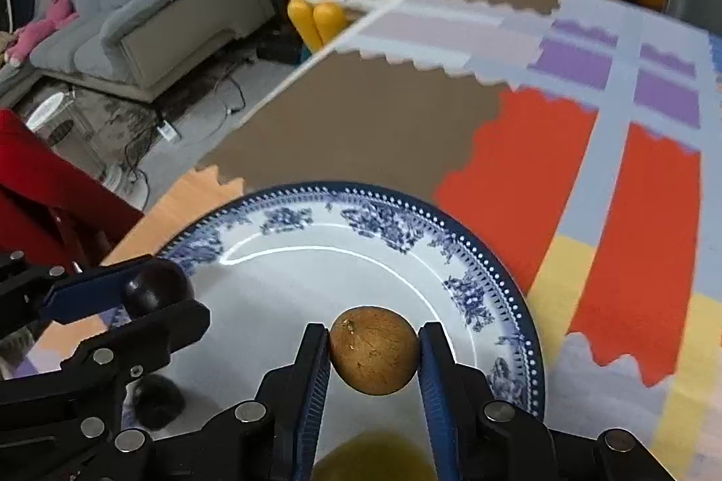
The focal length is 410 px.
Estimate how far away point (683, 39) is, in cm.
31.4
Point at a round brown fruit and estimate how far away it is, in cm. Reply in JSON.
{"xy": [372, 341], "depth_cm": 10.5}
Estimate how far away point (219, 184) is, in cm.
26.1
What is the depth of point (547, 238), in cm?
20.2
